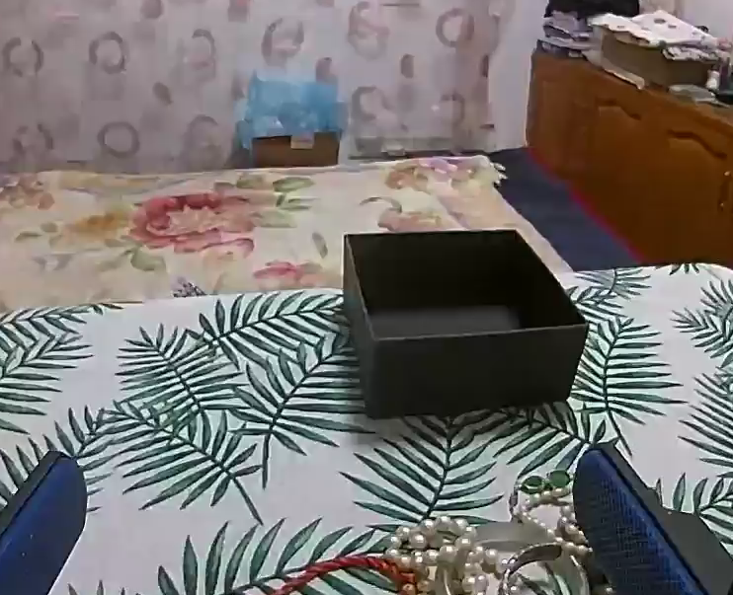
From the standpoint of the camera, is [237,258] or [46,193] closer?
[237,258]

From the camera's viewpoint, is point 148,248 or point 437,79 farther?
point 437,79

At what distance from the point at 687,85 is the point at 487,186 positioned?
2.611ft

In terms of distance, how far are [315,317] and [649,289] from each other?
28.4 centimetres

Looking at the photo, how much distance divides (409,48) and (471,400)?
2055 millimetres

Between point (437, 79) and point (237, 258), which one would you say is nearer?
point (237, 258)

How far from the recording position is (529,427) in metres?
0.34

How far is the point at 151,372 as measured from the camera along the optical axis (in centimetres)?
37.0

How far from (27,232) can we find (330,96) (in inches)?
51.42

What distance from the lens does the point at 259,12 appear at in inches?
77.81

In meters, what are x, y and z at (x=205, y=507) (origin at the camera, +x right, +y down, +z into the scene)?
(-0.078, 0.105, 0.282)

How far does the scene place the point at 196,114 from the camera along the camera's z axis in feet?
6.82

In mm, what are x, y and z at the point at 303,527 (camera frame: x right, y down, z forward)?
(-29, 110, 277)

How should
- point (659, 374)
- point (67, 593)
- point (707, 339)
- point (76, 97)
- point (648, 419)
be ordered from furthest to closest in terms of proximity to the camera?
point (76, 97) > point (707, 339) > point (659, 374) > point (648, 419) > point (67, 593)

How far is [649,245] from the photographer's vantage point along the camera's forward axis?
1774 mm

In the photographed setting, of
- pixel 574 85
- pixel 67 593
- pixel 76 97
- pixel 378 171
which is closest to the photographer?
pixel 67 593

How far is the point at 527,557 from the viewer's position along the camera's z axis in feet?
0.80

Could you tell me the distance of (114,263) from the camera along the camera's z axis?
107.1 centimetres

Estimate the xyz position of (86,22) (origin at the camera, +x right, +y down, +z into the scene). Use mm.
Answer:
(-967, -961, 1802)

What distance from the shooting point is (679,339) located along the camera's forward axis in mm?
421

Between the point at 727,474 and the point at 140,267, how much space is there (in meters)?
1.00

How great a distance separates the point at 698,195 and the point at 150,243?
144.1 centimetres
